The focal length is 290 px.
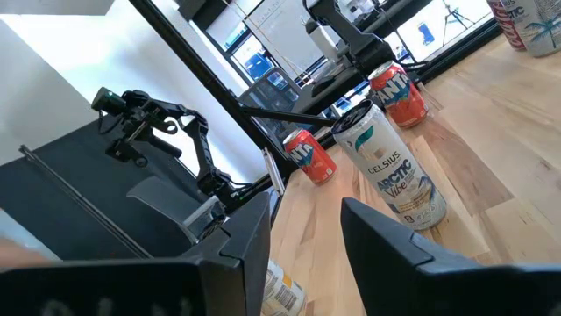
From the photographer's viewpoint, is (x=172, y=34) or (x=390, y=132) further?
(x=172, y=34)

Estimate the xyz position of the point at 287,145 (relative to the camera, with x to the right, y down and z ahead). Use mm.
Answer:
(2, -27, 614)

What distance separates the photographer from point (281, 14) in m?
2.284

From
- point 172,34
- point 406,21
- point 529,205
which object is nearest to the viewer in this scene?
point 529,205

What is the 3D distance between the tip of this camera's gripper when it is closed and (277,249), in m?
0.440

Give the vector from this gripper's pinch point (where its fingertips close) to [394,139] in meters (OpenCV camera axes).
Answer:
(0.103, -0.038, 0.188)

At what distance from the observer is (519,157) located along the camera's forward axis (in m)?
0.307

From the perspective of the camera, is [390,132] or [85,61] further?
[85,61]

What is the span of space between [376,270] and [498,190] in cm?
29.3

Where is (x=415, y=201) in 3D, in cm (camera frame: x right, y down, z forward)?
(14.2, 4.8, 31.3)

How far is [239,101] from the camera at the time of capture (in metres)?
0.771

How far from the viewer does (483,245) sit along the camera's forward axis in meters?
0.259

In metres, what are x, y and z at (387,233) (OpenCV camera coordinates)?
(0.026, 0.020, 0.074)

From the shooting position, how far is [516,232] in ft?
0.813

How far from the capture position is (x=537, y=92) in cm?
36.5

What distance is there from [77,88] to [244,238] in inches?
90.02

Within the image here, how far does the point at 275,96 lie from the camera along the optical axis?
7.771 feet

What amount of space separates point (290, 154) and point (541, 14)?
45.7 cm

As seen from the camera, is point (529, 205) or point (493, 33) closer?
point (529, 205)

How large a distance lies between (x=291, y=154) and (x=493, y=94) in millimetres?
369

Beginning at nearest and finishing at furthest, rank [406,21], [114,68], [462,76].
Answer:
[462,76], [406,21], [114,68]

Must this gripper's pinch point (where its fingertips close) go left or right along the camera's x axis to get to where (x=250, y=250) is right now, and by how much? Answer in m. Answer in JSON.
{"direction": "left", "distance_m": 0.019}

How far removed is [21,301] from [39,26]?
2.569 metres

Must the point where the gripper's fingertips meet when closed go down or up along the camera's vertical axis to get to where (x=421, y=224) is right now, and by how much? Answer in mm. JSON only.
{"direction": "down", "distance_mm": 57}

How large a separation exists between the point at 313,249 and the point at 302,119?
436 millimetres

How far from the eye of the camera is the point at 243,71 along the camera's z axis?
116.85 inches

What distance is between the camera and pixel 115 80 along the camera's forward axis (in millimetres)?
2138
